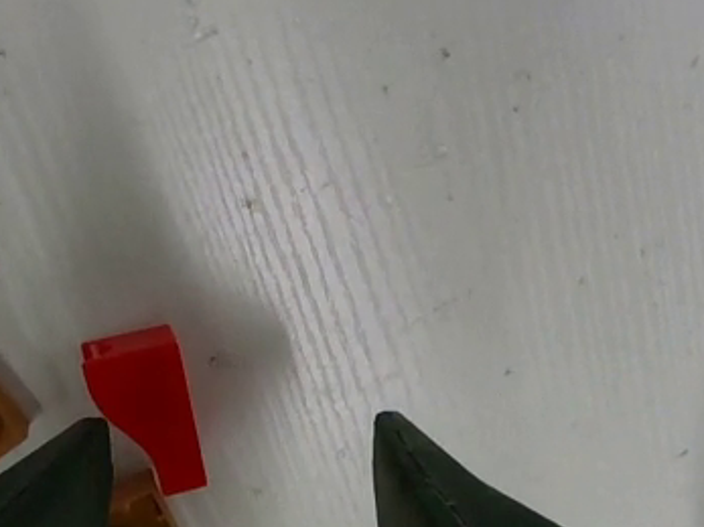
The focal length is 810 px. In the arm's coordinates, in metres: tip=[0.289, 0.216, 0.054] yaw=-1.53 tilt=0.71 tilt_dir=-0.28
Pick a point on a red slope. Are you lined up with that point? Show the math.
Red slope: at (149, 410)
Spot straight below the gripper: (212, 392)
Gap right in the picture ≈ -0.016 m
Gap up in the picture ≈ 0.002 m
Picture right, in the arm's axes = (cos(yaw), sin(yaw)) = (cos(-1.53), sin(-1.53)) = (0.041, -0.999)
Picture up, in the arm's axes = (-sin(yaw), cos(yaw)) = (0.999, 0.041)
Move = gap right * picture right + gap up * picture up = -0.016 * (0.041, -0.999) + 0.002 * (0.999, 0.041) = (0.001, 0.016) m
Target = tip + move = (0.289, 0.216) + (0.001, 0.016) = (0.290, 0.232) m
Length of the move = sqrt(0.001^2 + 0.016^2) = 0.016 m
Lined up (within 0.02 m)? 0.016 < 0.02, so yes
